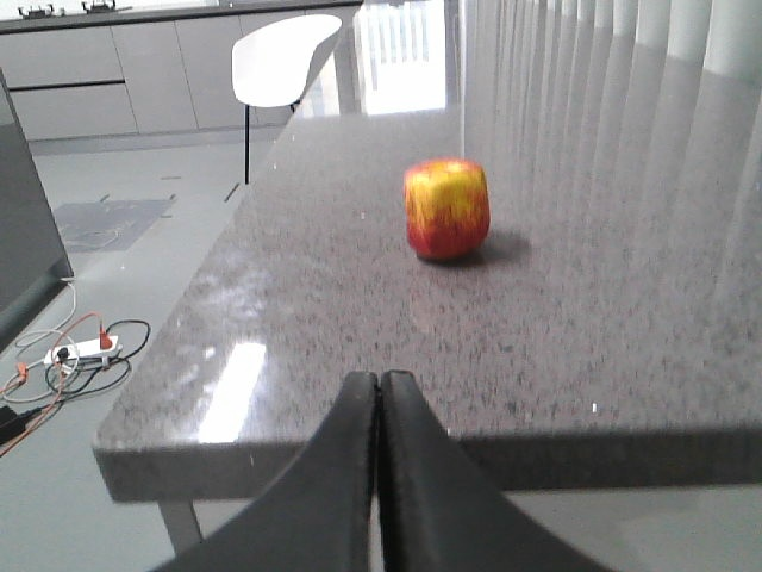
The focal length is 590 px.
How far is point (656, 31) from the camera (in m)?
1.126
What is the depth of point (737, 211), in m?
0.473
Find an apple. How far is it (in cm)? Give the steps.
Location: (445, 190)
Endpoints: (443, 158), (451, 258)
Size in the image = sqrt((451 - 443)^2 + (258 - 158)^2) = 100 px
Real size: about 7.5 cm
Distance = focal length * real size / size in the image = 590 * 7.5 / 100 = 44.2 cm
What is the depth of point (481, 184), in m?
0.413
